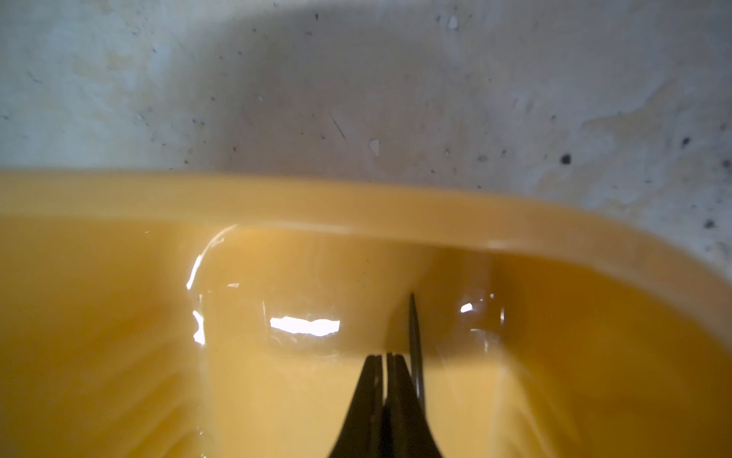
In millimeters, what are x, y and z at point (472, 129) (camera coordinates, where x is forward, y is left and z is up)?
(88, -33, 30)

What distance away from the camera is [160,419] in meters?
0.101

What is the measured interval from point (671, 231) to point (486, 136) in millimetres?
72

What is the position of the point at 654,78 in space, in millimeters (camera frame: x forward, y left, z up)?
(80, -87, 43)

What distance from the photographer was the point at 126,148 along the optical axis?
10.0 cm

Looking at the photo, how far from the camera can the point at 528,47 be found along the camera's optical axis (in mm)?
82

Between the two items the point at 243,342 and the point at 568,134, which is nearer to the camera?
the point at 568,134

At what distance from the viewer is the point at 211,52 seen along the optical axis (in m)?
0.090

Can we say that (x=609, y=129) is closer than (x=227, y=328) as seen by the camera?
Yes

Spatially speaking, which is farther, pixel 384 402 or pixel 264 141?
pixel 264 141

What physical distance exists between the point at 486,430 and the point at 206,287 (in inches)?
5.05

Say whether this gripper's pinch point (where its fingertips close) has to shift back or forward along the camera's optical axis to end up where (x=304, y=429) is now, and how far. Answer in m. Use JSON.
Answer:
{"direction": "forward", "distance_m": 0.020}

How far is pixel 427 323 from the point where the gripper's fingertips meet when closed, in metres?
0.024

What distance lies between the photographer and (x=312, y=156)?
9.5 centimetres

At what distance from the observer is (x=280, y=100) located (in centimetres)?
9.1

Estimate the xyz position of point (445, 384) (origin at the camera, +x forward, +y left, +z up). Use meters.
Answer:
(0.105, -0.028, -0.062)

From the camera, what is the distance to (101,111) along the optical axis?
0.321 ft

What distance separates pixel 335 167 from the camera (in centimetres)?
9.5

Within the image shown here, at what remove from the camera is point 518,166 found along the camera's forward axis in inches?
3.52

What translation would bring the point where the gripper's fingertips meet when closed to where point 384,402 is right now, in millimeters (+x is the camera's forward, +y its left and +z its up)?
(-23, -1, 4)

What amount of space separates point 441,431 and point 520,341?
0.166ft

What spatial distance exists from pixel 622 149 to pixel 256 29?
0.129m

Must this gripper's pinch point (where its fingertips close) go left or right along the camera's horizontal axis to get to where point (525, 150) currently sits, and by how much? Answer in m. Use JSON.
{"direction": "right", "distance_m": 0.050}

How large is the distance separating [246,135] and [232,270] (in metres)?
0.049

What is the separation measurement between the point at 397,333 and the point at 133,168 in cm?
12.1
